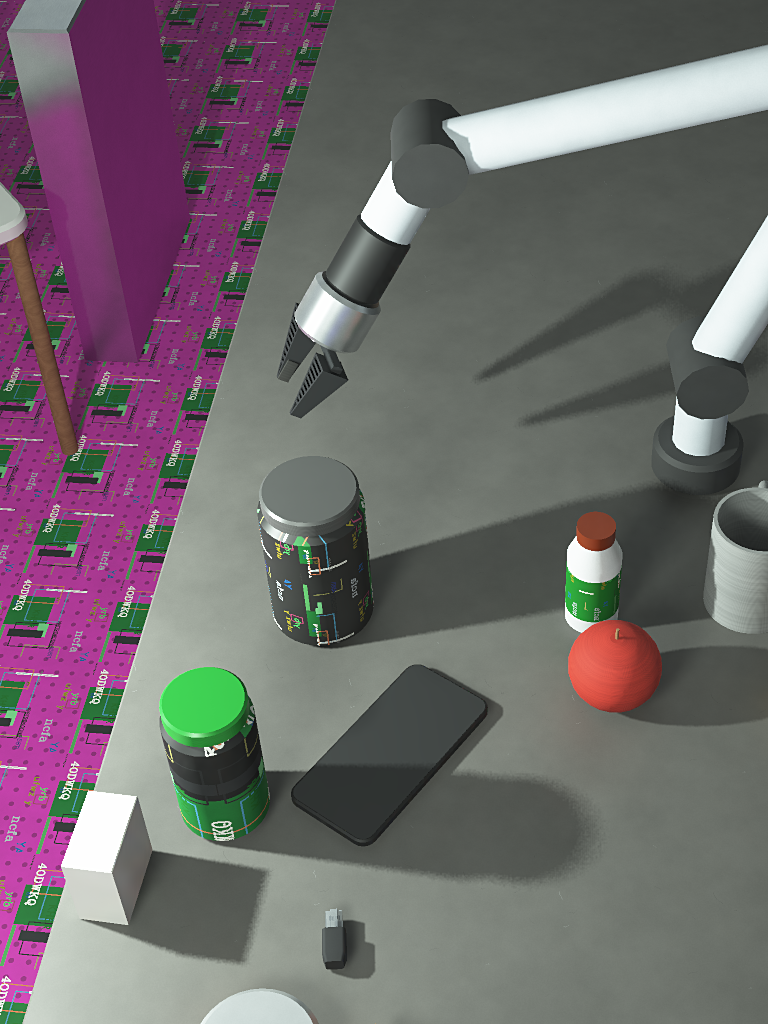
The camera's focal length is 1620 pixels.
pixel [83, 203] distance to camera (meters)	2.57
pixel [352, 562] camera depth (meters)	1.25
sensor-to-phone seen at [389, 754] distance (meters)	1.22
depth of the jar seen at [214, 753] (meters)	1.11
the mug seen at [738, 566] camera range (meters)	1.25
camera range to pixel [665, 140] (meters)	1.80
